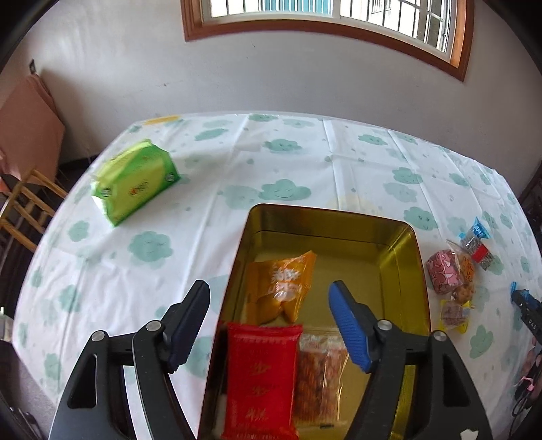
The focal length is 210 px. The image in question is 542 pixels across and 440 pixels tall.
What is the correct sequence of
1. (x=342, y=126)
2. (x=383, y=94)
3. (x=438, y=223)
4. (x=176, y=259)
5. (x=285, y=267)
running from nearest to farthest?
1. (x=285, y=267)
2. (x=176, y=259)
3. (x=438, y=223)
4. (x=342, y=126)
5. (x=383, y=94)

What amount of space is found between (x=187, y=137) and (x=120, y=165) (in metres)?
0.186

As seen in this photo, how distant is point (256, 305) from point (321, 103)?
1101 mm

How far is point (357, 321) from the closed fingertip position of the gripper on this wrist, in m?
0.066

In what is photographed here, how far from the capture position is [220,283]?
8.27 inches

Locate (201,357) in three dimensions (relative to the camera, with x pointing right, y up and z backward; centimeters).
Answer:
(-6.5, -12.2, -16.5)

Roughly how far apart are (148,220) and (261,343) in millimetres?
224

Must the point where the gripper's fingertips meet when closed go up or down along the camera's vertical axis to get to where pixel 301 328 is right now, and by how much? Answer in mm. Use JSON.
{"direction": "down", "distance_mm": 48}

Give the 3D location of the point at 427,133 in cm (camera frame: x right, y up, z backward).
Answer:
(96.7, 59.2, -90.6)

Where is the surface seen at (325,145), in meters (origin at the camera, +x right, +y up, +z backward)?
(0.102, 0.157, -0.355)

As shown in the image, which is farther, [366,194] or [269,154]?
[269,154]

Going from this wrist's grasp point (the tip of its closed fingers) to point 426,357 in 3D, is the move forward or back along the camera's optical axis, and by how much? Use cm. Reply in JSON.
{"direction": "back", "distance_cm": 7.7}

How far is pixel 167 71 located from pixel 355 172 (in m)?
1.215

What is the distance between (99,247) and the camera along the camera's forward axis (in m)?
0.235

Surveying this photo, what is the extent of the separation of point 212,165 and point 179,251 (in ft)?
0.524

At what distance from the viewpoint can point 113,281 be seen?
0.676 ft

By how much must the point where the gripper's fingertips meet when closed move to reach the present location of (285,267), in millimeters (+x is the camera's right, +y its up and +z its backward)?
(14, 2, -50)

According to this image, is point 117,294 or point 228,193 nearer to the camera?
point 117,294

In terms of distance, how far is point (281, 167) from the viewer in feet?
1.038

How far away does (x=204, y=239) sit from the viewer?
0.791 feet

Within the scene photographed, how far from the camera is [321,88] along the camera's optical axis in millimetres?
871

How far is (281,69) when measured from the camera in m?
0.822

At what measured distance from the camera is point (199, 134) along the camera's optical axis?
0.390m

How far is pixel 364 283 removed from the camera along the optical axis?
8.07 inches

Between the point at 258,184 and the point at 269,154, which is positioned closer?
the point at 258,184

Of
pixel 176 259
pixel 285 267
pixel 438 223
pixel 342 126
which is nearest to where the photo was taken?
pixel 285 267

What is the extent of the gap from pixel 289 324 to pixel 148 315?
0.150 meters
